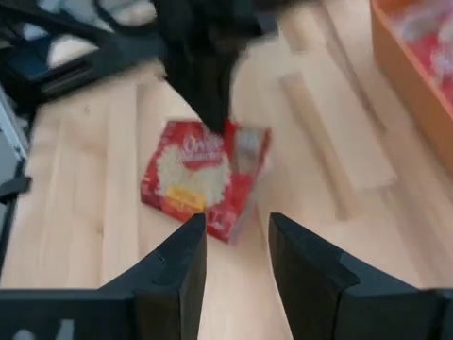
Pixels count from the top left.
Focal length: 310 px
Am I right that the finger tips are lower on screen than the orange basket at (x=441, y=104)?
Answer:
Yes.
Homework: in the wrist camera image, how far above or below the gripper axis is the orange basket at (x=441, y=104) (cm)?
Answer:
Nudge it 2.3 centimeters up.
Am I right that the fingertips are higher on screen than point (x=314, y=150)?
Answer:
No.
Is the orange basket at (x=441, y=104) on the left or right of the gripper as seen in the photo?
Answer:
Should be right.
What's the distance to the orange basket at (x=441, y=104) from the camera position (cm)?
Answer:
Roughly 22.7 centimeters from the viewpoint.
